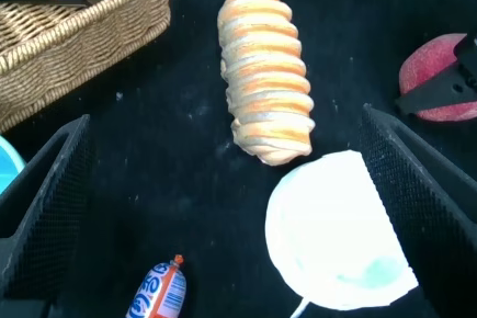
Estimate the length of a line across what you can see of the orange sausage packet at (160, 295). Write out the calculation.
Physical span ≈ 2.8 cm
Edges: (140, 286), (182, 306)
Apparent span = √((182 − 140)² + (306 − 286)²) = 47 px
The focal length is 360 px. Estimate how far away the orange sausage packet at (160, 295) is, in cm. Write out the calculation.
Distance = focal length × physical span ÷ apparent span = 360 × 2.8 ÷ 47 = 21.4 cm
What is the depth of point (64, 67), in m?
0.24
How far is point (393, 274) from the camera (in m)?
0.24
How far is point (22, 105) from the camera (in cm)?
24.3
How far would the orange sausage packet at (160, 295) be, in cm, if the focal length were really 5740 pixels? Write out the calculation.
Distance = focal length × physical span ÷ apparent span = 5740 × 2.8 ÷ 47 = 342.0 cm
